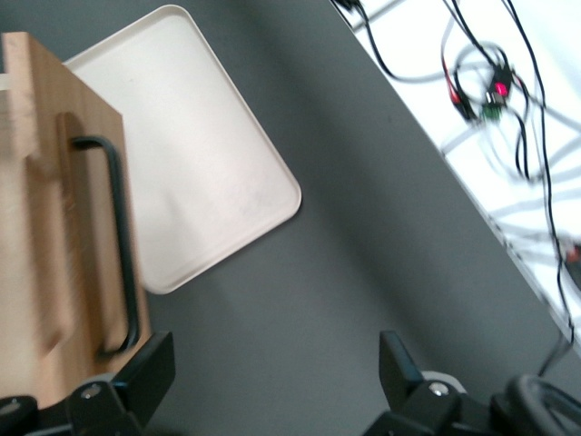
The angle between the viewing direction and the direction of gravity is 3°.
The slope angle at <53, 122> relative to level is 86°.
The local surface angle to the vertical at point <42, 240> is 26°.
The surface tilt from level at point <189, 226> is 1°.
